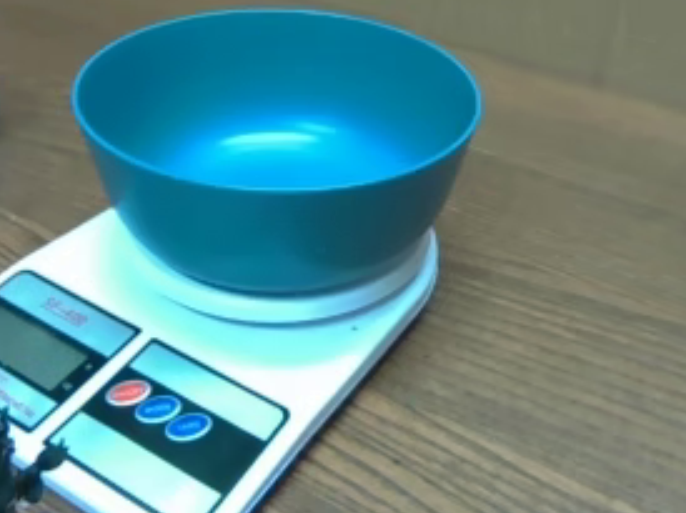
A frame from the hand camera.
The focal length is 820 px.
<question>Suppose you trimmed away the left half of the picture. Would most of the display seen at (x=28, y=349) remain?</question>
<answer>no</answer>
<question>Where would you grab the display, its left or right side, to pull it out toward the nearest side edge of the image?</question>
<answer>left</answer>
